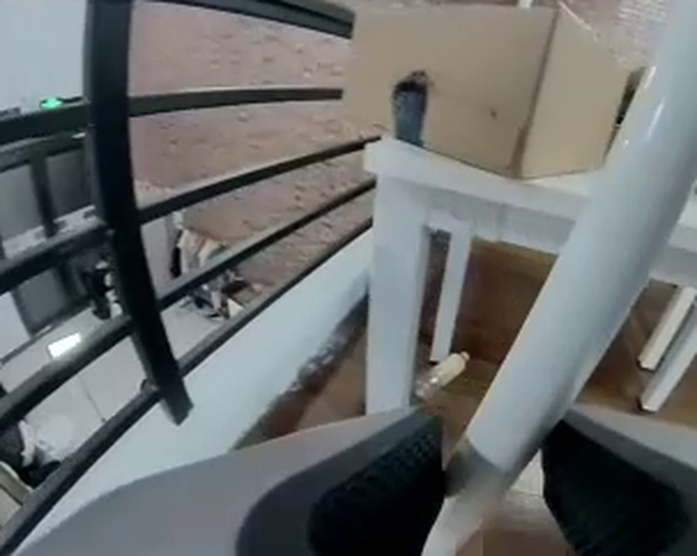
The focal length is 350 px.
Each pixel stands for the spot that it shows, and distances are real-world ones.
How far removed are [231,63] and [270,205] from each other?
1.82m

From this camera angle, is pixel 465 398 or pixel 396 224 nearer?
pixel 396 224

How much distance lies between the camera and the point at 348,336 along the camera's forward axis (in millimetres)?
1241

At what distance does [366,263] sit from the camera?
1.42 metres

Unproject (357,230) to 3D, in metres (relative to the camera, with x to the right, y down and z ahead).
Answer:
(0.034, -0.196, 1.476)

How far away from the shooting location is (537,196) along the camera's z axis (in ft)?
0.81

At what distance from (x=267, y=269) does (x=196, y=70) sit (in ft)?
9.38

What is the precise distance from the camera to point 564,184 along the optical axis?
25.3 centimetres

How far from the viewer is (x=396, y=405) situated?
0.50 metres

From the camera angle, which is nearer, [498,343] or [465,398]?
[465,398]

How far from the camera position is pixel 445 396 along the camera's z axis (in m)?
1.00

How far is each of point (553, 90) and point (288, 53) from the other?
4116 millimetres

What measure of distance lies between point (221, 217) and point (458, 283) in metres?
4.80

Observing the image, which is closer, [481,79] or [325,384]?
[481,79]

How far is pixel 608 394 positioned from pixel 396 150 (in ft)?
3.72

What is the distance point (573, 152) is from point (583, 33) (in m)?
0.12

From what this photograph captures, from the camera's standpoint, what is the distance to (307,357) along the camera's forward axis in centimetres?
114.1

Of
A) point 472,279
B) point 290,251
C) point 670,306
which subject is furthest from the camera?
point 290,251

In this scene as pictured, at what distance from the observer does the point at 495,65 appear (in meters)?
0.22

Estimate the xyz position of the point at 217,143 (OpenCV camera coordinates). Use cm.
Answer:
(-181.5, -171.0, 462.4)

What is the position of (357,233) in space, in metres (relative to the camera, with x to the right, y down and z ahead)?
(0.035, -0.185, 1.470)

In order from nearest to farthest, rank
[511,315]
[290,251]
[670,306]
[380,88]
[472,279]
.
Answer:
[380,88] → [670,306] → [511,315] → [472,279] → [290,251]

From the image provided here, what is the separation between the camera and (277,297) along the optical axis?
106.7cm
